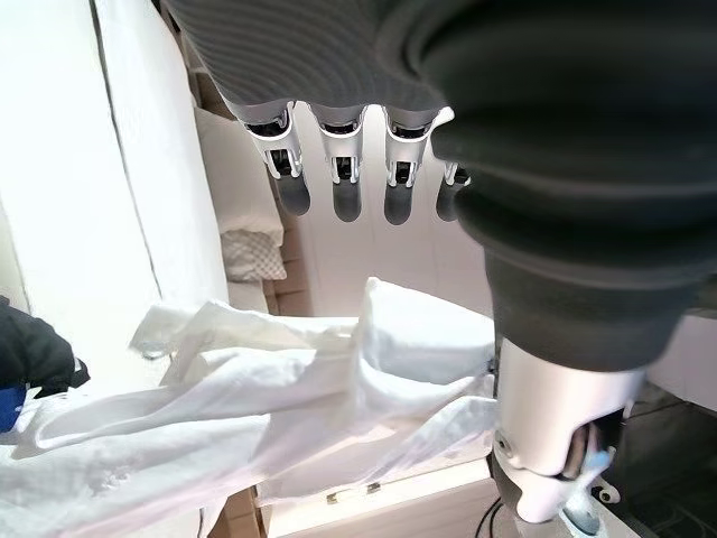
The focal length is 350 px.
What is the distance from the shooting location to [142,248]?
0.842 m

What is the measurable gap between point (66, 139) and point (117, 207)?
0.517ft

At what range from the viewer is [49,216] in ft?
1.832

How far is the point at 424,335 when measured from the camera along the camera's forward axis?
0.359 metres

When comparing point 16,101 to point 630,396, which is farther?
point 16,101

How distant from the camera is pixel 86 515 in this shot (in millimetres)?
275

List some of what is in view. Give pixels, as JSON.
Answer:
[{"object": "white garment", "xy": [281, 391]}]

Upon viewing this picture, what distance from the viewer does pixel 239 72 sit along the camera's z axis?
77mm

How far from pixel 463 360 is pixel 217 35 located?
0.350m

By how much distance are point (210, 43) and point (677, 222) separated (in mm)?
86

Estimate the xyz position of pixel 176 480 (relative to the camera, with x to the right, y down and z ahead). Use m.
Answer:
(-0.161, 0.162, 0.294)

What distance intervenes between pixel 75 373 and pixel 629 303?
2.078 ft

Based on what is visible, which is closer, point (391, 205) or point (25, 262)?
point (391, 205)

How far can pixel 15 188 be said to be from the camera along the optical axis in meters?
0.497

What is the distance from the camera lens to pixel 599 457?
0.069m

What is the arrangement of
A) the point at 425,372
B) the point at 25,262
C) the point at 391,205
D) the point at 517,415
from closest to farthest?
the point at 517,415 < the point at 391,205 < the point at 425,372 < the point at 25,262

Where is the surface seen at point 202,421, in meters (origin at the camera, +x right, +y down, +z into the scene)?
(-0.149, 0.121, 0.315)

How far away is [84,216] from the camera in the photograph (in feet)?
2.116
